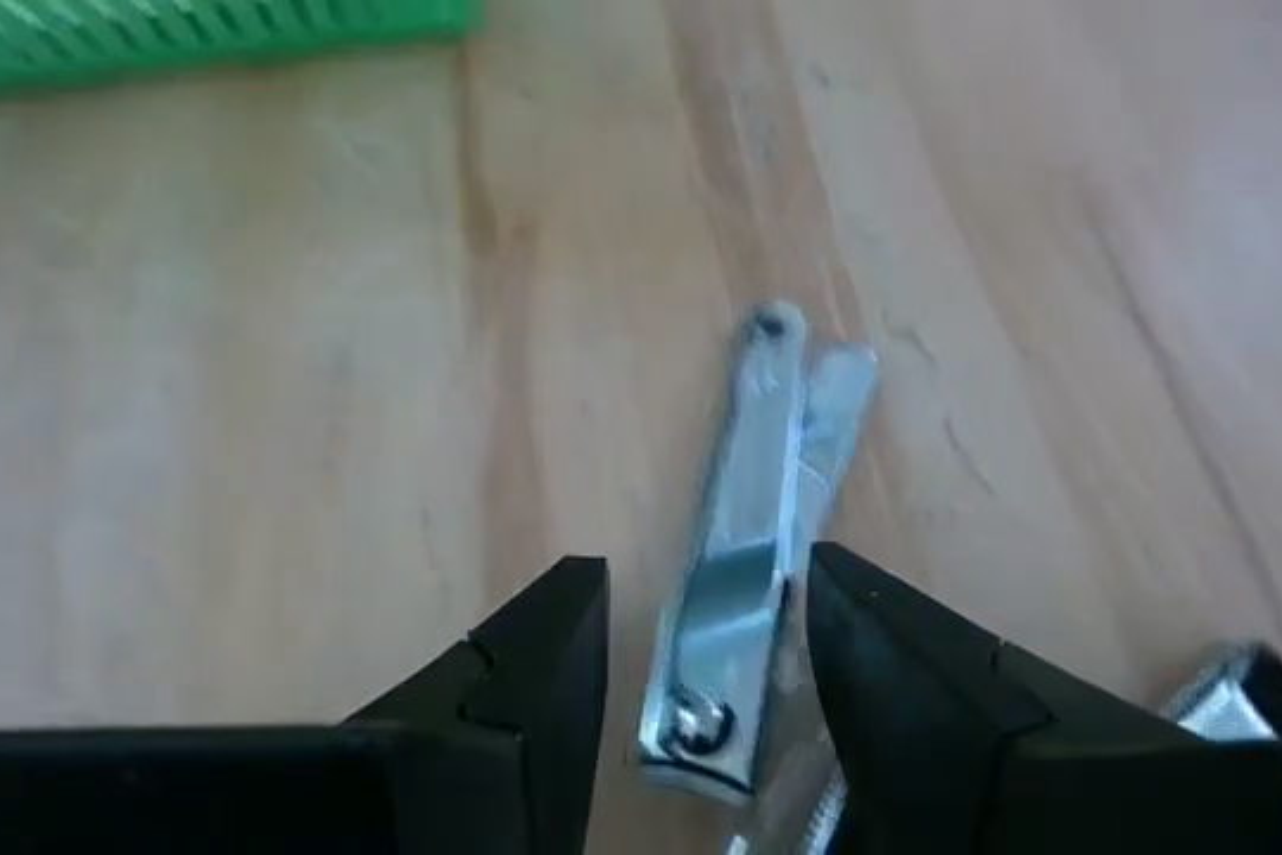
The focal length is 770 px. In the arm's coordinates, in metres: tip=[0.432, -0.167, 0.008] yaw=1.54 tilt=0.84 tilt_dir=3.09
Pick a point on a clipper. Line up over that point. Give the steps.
Clipper: pixel (727, 604)
Spot straight below the gripper: (699, 583)
Offset right in the picture: about 0.004 m
Offset up in the picture: about -0.004 m
Picture right, in the arm's axes = (cos(yaw), sin(yaw)) = (cos(1.54), sin(1.54)) = (0.031, 1.000)
Picture up, in the arm's axes = (-sin(yaw), cos(yaw)) = (-1.000, 0.031)
Move = offset right * picture right + offset up * picture up = 0.004 * (0.031, 1.000) + (-0.004) * (-1.000, 0.031) = (0.004, 0.004) m
New position = tip + move = (0.432, -0.167) + (0.004, 0.004) = (0.436, -0.163) m
Distance to move = sqrt(0.004^2 + 0.004^2) = 0.006 m
Lined up already (within 0.02 m)? 0.006 < 0.02, so yes
